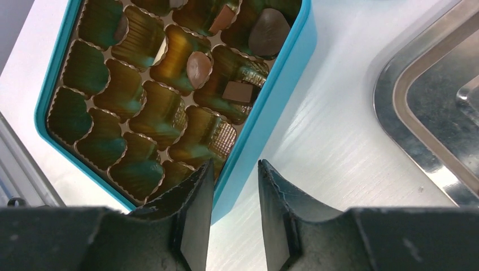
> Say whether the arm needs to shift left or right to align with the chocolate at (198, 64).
Left
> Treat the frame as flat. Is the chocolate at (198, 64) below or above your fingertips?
Above
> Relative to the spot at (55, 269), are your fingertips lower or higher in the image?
Higher
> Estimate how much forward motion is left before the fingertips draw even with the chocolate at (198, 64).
0.072 m
